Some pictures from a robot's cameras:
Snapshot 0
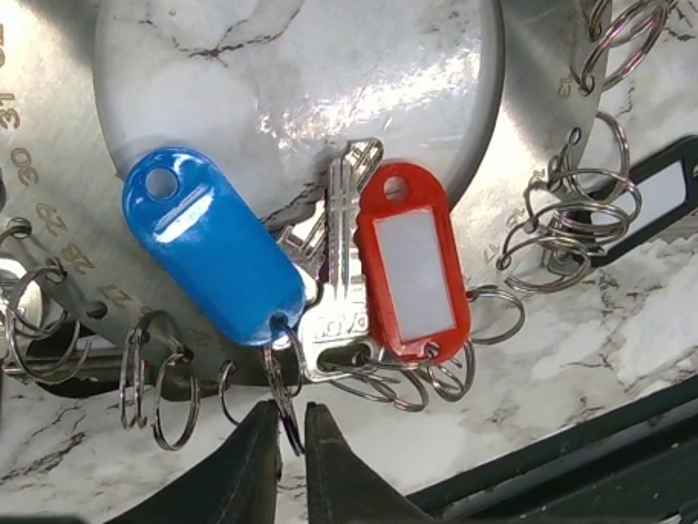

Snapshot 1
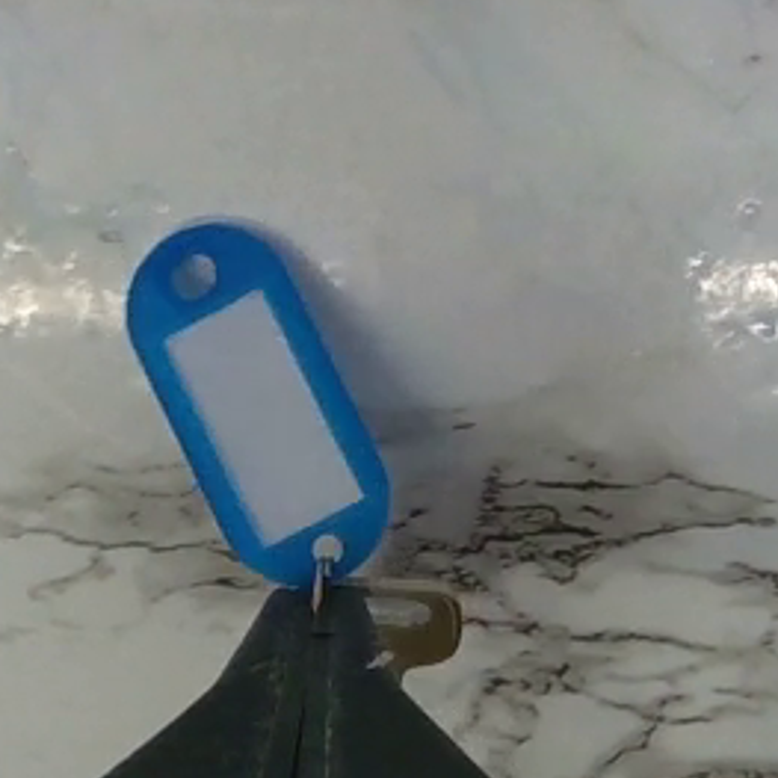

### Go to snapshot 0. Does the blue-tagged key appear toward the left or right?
Left

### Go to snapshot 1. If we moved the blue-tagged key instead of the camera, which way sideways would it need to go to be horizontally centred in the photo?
Right

